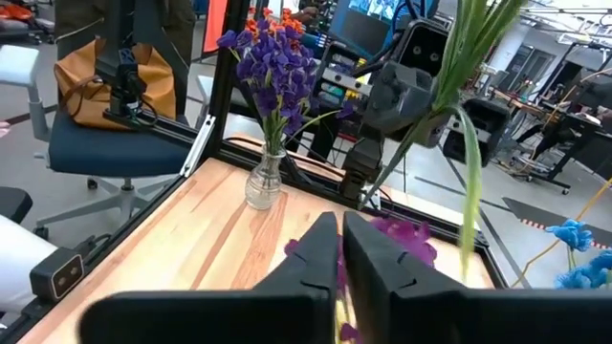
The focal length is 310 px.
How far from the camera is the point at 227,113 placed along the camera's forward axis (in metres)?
0.734

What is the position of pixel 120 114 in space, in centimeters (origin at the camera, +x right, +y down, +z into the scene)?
(-48.0, -15.0, 77.0)

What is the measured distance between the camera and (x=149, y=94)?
1.317 m

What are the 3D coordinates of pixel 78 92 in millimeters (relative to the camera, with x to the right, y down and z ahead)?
(-881, -309, 1160)

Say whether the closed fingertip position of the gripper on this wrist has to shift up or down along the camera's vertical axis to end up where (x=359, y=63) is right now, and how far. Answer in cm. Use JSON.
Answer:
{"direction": "up", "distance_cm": 12.3}

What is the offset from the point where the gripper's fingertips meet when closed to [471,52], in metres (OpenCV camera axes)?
(0.087, -0.093, 0.078)

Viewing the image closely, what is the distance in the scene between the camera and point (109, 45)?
0.677 meters

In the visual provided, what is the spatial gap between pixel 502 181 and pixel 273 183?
437.1cm

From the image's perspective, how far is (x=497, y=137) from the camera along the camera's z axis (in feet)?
0.960

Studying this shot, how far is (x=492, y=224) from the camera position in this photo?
299.6cm

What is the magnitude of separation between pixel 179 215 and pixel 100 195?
1.390m

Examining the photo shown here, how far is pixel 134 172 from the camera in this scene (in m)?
1.201

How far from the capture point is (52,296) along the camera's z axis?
37.5 cm

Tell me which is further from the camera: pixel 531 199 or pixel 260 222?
pixel 531 199

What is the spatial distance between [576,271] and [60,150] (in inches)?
54.57

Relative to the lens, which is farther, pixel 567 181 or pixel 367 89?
pixel 567 181

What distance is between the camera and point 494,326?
35 mm

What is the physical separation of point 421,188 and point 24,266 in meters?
3.178

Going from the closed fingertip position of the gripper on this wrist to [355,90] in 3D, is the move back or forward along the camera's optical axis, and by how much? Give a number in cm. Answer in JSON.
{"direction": "forward", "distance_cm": 18.4}

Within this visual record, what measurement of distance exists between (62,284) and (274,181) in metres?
0.368

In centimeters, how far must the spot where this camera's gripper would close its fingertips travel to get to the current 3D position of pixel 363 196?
68.2

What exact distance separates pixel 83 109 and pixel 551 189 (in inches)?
213.83

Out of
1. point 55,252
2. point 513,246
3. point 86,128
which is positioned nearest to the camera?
point 55,252

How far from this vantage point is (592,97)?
13.484 ft

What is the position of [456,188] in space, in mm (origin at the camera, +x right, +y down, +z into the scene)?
(1656, 171, 3512)

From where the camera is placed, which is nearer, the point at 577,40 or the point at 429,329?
the point at 429,329

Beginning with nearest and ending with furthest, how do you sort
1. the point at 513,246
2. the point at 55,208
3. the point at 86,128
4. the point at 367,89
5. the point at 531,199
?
1. the point at 367,89
2. the point at 86,128
3. the point at 55,208
4. the point at 513,246
5. the point at 531,199
